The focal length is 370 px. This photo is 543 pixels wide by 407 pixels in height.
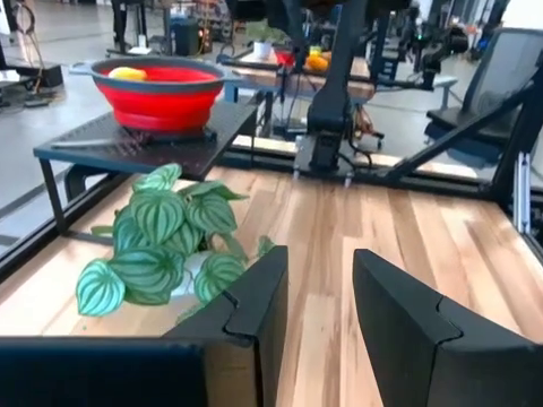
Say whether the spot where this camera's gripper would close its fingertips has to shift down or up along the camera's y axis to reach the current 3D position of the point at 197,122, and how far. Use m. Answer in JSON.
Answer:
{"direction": "up", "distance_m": 0.137}

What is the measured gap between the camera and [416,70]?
5.895 feet

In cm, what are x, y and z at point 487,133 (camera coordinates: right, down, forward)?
(126.1, -40.7, 207.8)

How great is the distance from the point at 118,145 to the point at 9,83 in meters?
4.07

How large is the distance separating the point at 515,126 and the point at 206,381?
2.581 ft

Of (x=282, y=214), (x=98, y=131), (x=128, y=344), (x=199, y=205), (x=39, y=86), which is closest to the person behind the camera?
(x=128, y=344)

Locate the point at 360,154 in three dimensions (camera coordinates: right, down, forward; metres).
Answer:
(0.210, -0.116, 0.857)

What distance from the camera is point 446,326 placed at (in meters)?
0.06

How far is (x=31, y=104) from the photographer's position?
3707mm

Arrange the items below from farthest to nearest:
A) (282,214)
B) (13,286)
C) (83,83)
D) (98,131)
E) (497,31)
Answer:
(83,83) > (497,31) > (282,214) > (98,131) > (13,286)

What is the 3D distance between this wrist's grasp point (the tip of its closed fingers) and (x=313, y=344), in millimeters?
321

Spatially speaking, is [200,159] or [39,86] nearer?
[200,159]

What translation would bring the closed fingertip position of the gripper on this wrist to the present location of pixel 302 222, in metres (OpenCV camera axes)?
(0.038, 0.011, 0.507)

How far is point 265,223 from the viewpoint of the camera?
604 millimetres

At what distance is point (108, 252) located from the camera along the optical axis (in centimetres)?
51.0

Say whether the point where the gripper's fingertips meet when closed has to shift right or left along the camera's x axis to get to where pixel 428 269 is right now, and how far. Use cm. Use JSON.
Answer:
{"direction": "right", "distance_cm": 21.5}

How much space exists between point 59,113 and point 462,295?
156.38 inches

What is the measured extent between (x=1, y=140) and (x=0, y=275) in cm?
312.9

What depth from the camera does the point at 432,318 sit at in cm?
6.3

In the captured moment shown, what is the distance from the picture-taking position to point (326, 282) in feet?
1.60

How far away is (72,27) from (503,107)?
237.78 inches

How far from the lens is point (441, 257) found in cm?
55.4

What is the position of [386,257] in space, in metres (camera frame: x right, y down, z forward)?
(0.173, 0.081, 0.545)

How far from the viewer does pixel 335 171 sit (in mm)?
759

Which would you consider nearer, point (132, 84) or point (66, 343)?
point (66, 343)

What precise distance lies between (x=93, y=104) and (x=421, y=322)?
4.39 metres

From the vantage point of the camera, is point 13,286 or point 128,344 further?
point 13,286
